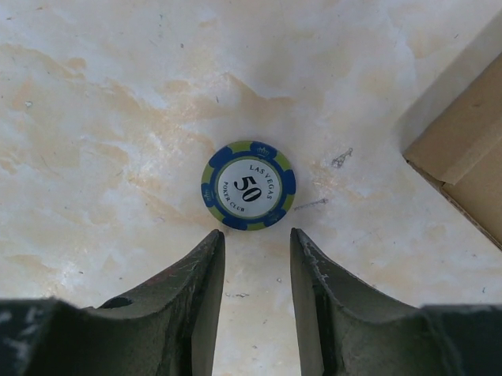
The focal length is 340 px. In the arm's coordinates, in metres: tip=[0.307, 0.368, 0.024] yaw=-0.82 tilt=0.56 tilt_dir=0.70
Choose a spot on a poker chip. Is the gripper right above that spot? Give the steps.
Poker chip: pixel (250, 185)
Spot straight below the gripper: (257, 234)
Error right in the image ≈ -0.004 m
Error up in the image ≈ 0.023 m
Image right, in the arm's axes = (cos(yaw), sin(yaw)) = (cos(-0.82), sin(-0.82)) = (0.682, -0.731)
Image up, in the arm's axes = (-sin(yaw), cos(yaw)) = (0.731, 0.682)
Move = error right * image right + error up * image up = -0.004 * (0.682, -0.731) + 0.023 * (0.731, 0.682) = (0.014, 0.019) m
New position = tip + move = (0.307, 0.368) + (0.014, 0.019) = (0.321, 0.387) m
Length of the move = sqrt(0.014^2 + 0.019^2) = 0.024 m
Lined up (within 0.02 m)? 0.024 >= 0.02, so no
